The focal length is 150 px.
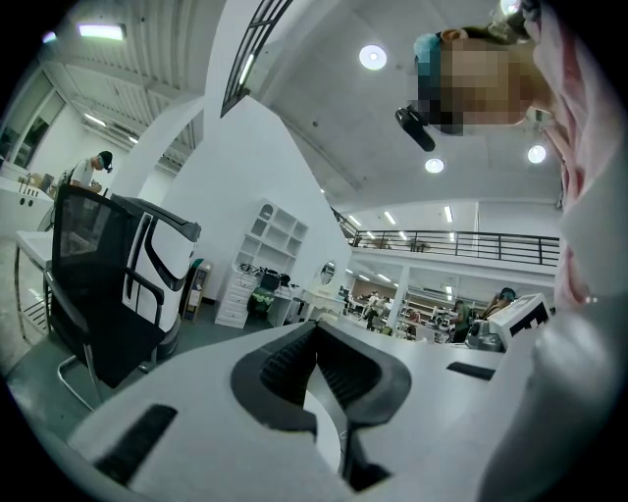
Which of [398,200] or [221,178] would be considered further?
[398,200]

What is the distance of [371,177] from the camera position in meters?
5.849

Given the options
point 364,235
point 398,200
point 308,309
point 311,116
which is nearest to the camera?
point 308,309

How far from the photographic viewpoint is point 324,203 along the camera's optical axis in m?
3.069

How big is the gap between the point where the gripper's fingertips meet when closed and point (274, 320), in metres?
2.554

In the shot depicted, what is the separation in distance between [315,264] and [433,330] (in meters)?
2.549

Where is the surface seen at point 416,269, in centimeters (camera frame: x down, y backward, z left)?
(57.8, -392.9, -313.2)

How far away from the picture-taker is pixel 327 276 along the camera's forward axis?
131.60 inches

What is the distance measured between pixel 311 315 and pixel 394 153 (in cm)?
575.9

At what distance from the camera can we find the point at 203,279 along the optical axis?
1372 mm

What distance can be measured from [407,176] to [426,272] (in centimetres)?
381.3

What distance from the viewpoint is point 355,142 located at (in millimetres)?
4609

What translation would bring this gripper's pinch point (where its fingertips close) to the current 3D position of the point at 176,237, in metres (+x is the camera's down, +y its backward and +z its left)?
(-0.132, -0.629, 0.879)

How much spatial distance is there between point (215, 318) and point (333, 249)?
102.71 inches

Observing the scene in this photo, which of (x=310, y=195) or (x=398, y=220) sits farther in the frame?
(x=398, y=220)

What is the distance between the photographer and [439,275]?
143.88 inches

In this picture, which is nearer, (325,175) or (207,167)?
(207,167)

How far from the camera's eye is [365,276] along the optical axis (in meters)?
6.644

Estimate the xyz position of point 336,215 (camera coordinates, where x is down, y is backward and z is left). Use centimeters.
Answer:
(-132.3, -545.5, -86.5)

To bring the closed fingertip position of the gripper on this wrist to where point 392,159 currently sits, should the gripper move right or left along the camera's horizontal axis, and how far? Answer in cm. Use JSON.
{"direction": "right", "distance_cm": 293.1}

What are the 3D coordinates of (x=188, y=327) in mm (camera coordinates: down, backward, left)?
(826, -1179, 1313)

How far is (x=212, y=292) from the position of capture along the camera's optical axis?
1.978m

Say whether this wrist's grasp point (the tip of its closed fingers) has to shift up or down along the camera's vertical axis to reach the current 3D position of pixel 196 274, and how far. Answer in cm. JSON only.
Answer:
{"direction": "down", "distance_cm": 20.3}

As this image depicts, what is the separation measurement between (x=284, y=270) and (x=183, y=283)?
5.560 feet

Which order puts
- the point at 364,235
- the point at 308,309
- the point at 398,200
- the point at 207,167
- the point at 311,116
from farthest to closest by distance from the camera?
1. the point at 364,235
2. the point at 398,200
3. the point at 311,116
4. the point at 308,309
5. the point at 207,167

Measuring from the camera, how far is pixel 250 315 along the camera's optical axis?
231.7 cm

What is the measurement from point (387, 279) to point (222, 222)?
6.667m
